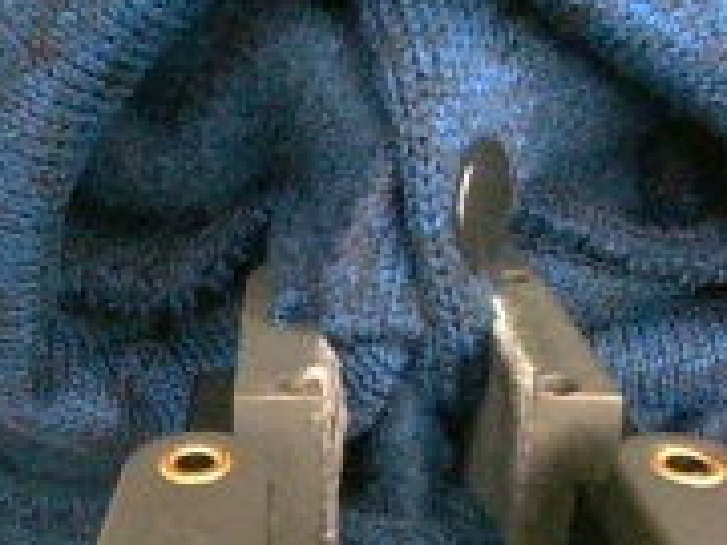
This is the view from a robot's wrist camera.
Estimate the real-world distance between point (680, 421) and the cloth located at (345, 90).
The distance is about 5.9 centimeters.
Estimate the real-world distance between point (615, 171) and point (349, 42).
The distance is about 3.4 centimeters.
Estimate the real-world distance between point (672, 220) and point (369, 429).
The distance is about 4.3 centimeters.
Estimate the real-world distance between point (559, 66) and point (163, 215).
The distance is about 4.3 centimeters.
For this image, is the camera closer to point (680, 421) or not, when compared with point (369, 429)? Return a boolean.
false
